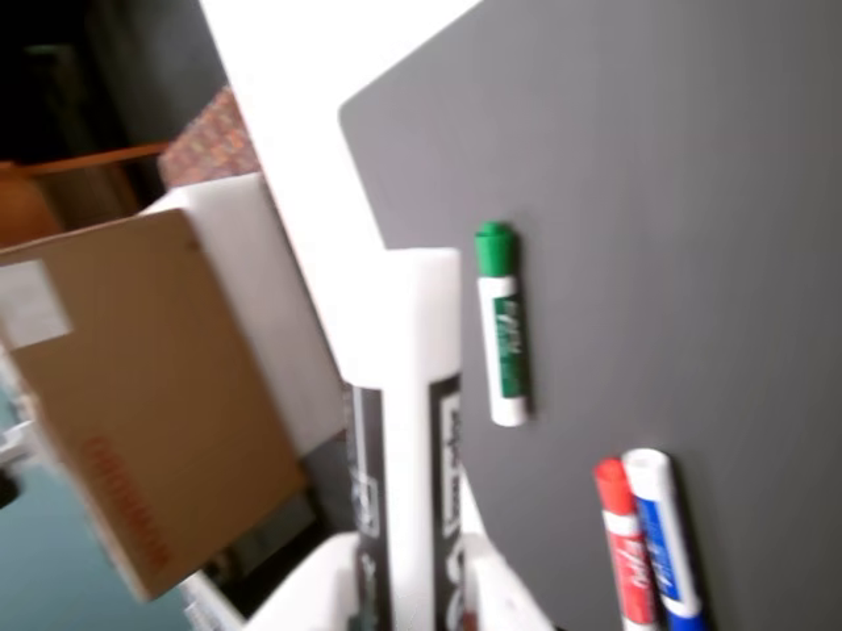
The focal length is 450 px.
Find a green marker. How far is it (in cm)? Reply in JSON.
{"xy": [495, 239], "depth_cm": 23.3}
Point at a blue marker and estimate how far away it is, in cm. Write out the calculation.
Pixel: (647, 467)
Endpoints: (648, 546), (684, 535)
Span in the image = √((684 - 648)² + (546 - 535)²) = 38 px
Real span ≈ 1.9 cm
Depth = focal length · real span / span in the image = 450 · 1.9 / 38 = 22.5 cm
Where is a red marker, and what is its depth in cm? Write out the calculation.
Pixel: (636, 590)
Endpoints: (610, 548), (643, 542)
Span in the image = √((643 - 610)² + (548 - 542)²) = 34 px
Real span ≈ 1.9 cm
Depth = focal length · real span / span in the image = 450 · 1.9 / 34 = 25.1 cm
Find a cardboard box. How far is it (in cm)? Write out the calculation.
Pixel: (162, 426)
Endpoints: (72, 233), (219, 549)
Span in the image = √((219 - 72)² + (549 - 233)²) = 349 px
Real span ≈ 41.8 cm
Depth = focal length · real span / span in the image = 450 · 41.8 / 349 = 53.9 cm
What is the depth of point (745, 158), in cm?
16.2
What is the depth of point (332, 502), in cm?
264.7
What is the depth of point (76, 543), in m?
2.632
